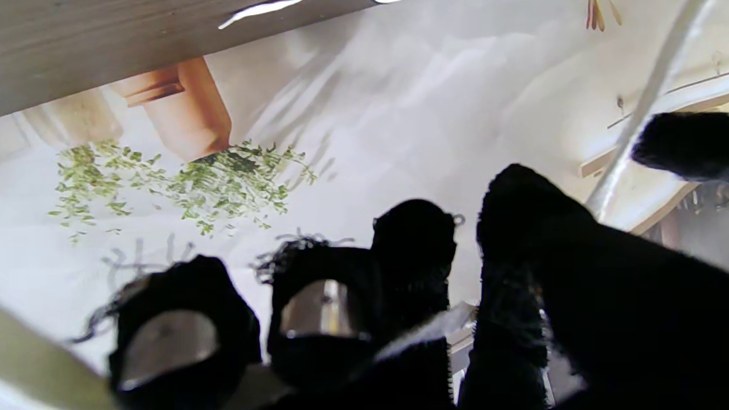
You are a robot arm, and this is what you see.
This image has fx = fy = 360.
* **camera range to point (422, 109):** 51.7 cm.
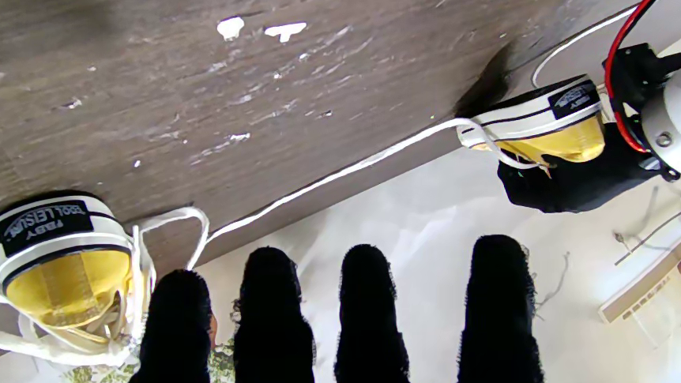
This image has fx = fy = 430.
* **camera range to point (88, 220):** 23.1 cm.
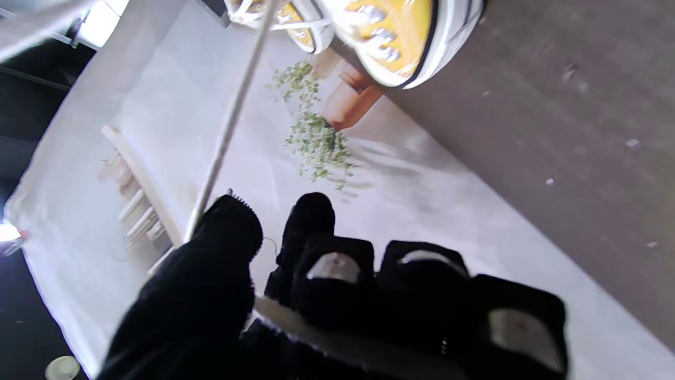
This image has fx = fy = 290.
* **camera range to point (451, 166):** 44.7 cm.
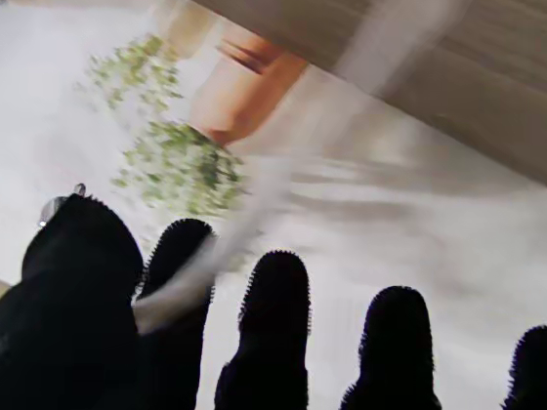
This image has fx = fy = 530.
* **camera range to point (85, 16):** 56.6 cm.
